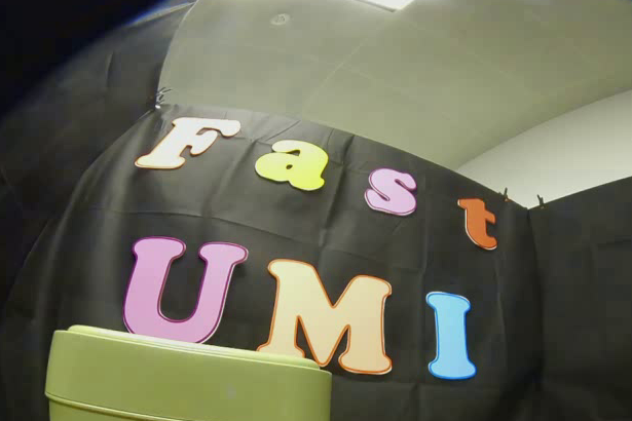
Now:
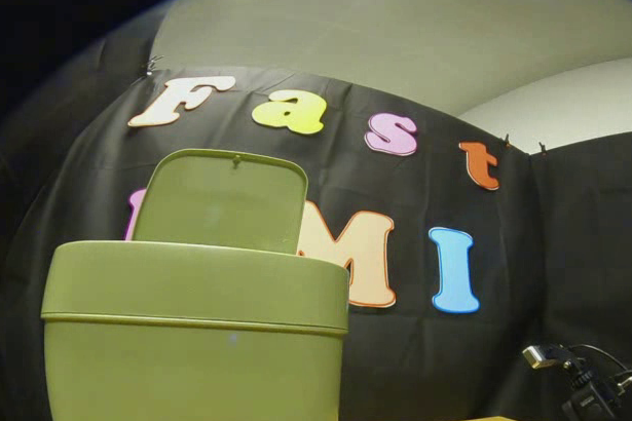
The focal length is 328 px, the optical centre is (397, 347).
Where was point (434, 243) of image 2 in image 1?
[431, 309]
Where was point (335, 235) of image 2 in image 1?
[333, 301]
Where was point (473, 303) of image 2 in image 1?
[469, 369]
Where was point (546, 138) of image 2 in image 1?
[544, 189]
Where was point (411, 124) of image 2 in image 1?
[411, 181]
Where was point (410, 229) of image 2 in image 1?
[408, 293]
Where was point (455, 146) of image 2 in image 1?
[454, 203]
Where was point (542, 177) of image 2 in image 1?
[540, 232]
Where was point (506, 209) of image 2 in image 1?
[503, 269]
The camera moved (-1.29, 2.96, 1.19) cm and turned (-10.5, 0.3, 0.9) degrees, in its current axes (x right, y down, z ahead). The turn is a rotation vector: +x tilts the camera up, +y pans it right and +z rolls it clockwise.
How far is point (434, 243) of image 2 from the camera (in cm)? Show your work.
Same point in image 1: (431, 309)
Lens distortion: too large to triangulate
Depth ≈ 88.0 cm
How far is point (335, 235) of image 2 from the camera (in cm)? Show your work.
Same point in image 1: (333, 301)
Lens distortion: too large to triangulate
Depth ≈ 74.5 cm
